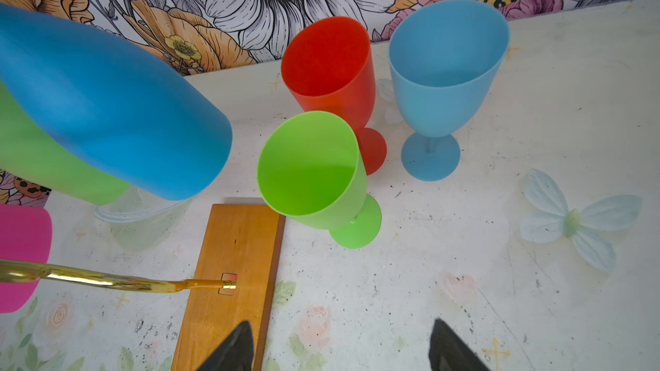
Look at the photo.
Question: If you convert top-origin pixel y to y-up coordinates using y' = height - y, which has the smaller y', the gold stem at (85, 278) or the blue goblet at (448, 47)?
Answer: the gold stem

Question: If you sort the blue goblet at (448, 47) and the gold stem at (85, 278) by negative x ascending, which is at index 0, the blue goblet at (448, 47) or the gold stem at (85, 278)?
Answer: the blue goblet

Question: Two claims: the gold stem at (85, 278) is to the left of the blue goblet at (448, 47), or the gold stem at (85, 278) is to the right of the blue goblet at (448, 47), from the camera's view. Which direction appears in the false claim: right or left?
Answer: right

